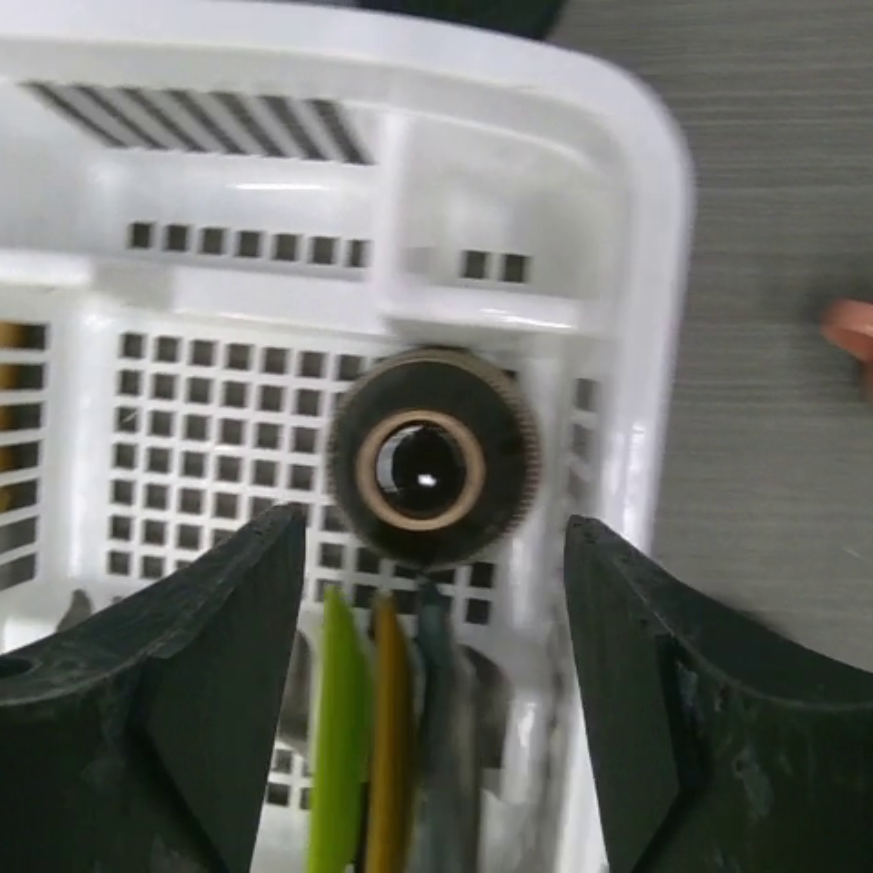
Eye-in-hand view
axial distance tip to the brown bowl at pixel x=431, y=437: 14 centimeters
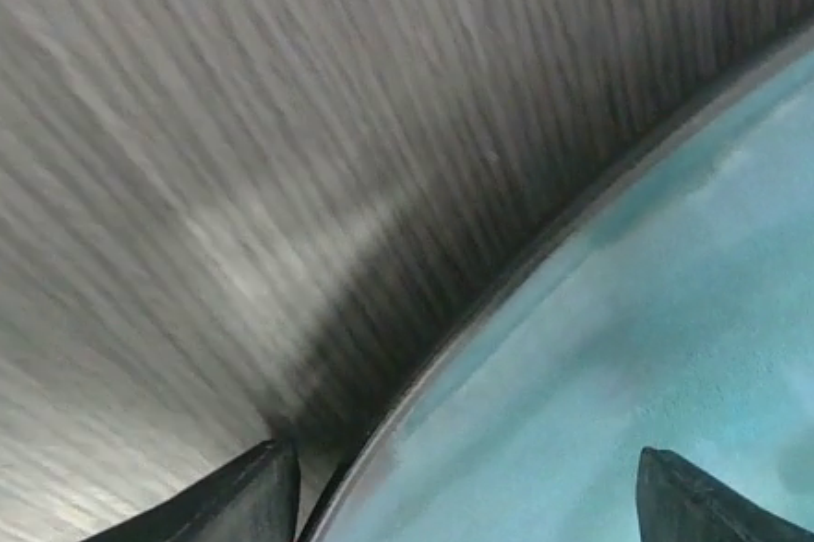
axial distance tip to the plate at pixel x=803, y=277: 2 centimeters
